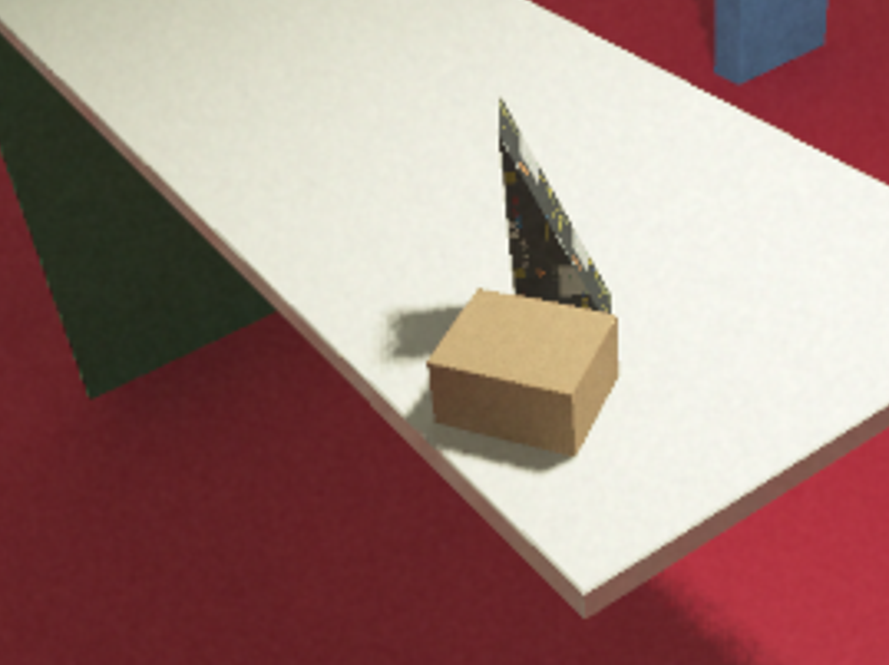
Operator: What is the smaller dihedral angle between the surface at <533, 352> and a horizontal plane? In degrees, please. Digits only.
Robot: 0
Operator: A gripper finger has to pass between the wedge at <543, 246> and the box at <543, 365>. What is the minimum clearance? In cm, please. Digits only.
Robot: 1.7
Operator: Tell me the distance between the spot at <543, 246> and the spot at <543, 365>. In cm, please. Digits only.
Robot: 11.4
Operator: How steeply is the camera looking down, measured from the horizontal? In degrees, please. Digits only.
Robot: 39
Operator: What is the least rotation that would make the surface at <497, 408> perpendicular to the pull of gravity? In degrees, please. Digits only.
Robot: 90
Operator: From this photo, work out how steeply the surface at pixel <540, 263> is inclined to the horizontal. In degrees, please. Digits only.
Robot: 90
